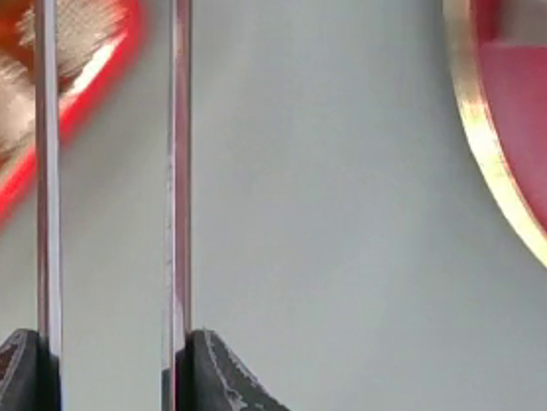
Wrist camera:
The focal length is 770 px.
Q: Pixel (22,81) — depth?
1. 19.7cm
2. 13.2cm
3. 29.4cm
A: 3.
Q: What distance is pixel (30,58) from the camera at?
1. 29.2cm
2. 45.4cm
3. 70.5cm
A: 1.
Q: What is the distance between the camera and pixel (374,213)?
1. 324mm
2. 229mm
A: 1.
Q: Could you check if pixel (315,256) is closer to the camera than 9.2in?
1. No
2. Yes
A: 1.
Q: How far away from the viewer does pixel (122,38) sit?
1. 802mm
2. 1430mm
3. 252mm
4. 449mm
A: 3.
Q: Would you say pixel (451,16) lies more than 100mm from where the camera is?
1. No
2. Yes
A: 2.
